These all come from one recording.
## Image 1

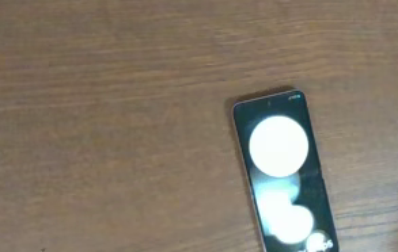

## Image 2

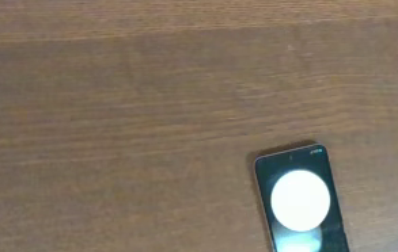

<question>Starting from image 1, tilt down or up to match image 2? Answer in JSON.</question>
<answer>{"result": "up"}</answer>
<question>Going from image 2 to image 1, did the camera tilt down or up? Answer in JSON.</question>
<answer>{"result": "down"}</answer>
